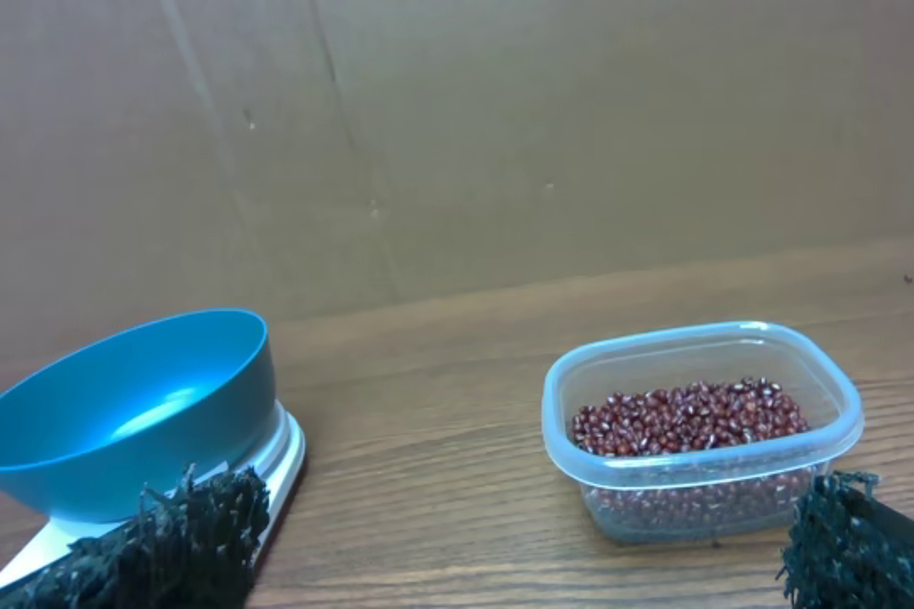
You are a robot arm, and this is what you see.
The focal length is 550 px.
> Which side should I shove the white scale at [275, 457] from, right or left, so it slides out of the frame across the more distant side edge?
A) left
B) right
A
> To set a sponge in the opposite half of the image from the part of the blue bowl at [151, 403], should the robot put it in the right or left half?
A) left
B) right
B
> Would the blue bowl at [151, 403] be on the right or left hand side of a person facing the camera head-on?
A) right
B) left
A
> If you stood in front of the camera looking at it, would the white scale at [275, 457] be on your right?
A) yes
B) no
A
